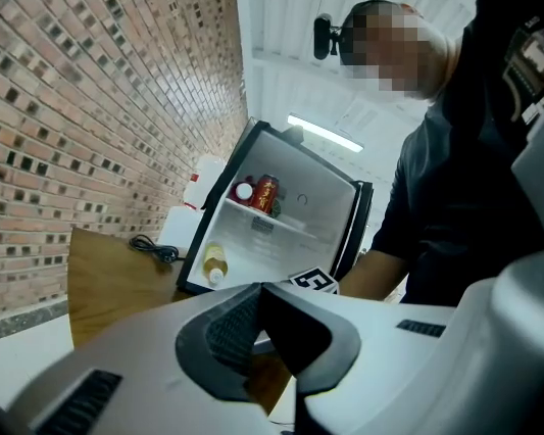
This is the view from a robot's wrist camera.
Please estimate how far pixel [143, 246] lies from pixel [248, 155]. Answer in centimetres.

About 50.7 centimetres

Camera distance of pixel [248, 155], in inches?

About 21.5 inches

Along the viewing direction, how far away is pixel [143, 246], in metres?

About 0.426 metres

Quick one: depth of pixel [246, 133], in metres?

About 0.359 metres

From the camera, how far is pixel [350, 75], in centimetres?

About 137.5 centimetres

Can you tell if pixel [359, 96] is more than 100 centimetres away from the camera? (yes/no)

Yes

